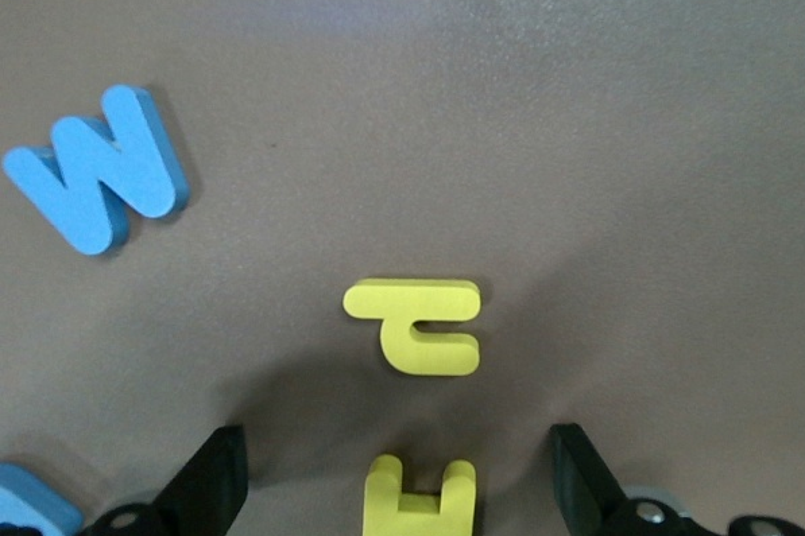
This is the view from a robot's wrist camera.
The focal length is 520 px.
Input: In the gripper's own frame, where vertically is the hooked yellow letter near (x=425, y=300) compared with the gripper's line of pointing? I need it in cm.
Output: 4.9 up
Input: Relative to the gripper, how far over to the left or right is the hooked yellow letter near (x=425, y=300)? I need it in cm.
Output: 0.8 right
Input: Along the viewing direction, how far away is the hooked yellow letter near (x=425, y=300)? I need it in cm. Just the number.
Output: 12.9
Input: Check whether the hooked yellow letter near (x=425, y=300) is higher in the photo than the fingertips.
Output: yes
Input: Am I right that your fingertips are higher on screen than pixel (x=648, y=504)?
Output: yes
